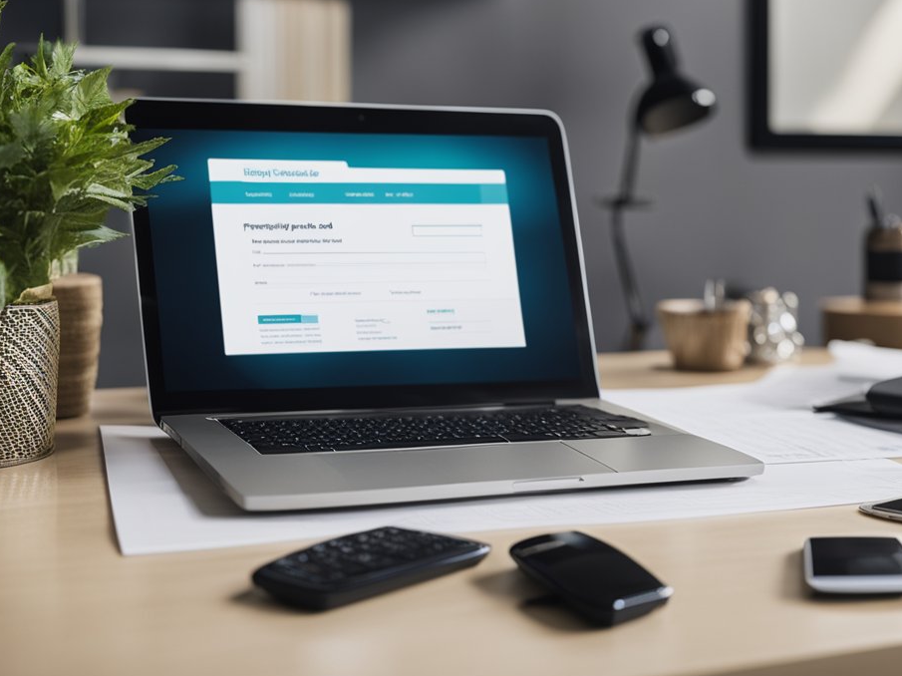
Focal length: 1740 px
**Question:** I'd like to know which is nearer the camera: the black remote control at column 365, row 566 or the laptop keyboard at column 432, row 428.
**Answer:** black remote control

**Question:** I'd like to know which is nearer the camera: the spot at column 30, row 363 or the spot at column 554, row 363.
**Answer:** spot at column 30, row 363

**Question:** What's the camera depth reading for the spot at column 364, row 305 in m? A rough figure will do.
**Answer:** 1.07

